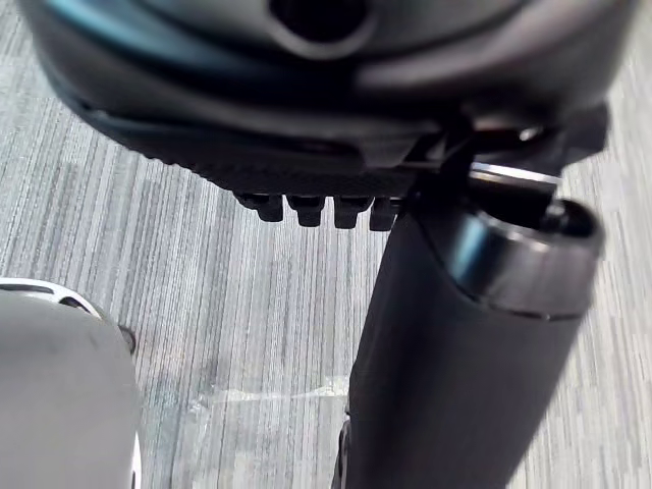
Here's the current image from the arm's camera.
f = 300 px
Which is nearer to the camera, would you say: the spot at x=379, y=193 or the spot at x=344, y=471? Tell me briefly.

The spot at x=379, y=193 is nearer.

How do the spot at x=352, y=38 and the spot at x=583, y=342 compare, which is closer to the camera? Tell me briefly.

The spot at x=352, y=38, I think.

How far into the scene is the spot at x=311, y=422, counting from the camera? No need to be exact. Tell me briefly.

Looks like 574 mm.

